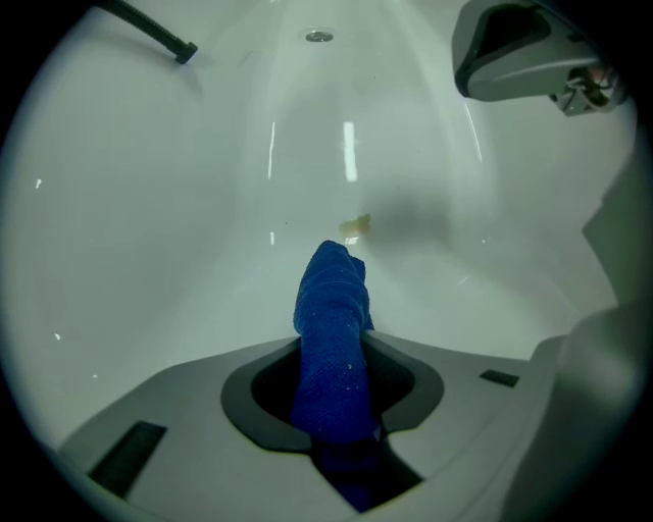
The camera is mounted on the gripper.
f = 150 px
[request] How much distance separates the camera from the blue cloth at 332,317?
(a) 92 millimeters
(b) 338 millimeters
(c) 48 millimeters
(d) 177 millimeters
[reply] a
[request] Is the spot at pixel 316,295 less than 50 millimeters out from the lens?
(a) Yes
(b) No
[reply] b
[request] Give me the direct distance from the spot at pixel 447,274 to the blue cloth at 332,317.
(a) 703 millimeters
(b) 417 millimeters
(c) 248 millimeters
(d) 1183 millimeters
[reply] c
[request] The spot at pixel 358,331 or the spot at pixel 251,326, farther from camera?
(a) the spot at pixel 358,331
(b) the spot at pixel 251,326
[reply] b
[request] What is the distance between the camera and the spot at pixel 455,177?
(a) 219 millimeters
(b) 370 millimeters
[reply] a
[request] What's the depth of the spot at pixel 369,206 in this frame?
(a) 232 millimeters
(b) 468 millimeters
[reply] a
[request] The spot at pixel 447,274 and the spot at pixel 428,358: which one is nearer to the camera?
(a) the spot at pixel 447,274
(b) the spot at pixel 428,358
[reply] b
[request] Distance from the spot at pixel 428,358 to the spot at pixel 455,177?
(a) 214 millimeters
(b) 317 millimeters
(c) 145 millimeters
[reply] b
